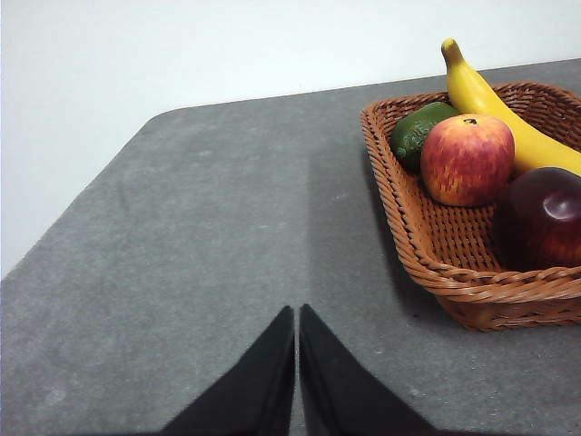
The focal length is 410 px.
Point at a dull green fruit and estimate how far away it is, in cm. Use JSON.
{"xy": [419, 132], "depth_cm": 37.2}
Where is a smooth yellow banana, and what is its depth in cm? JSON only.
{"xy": [495, 104], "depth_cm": 37.1}
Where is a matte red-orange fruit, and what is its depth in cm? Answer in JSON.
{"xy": [467, 159], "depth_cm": 30.7}
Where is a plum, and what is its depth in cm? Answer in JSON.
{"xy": [544, 219], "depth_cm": 23.0}
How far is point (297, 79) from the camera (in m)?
0.696
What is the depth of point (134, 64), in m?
0.689
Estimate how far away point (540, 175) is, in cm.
25.2
